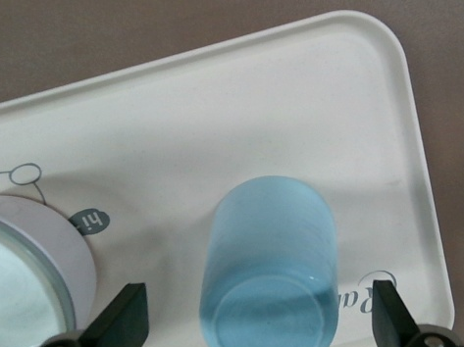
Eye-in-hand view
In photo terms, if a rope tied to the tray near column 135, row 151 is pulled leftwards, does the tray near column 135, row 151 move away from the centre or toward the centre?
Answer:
away from the centre
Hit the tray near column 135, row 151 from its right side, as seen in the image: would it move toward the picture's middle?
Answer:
no
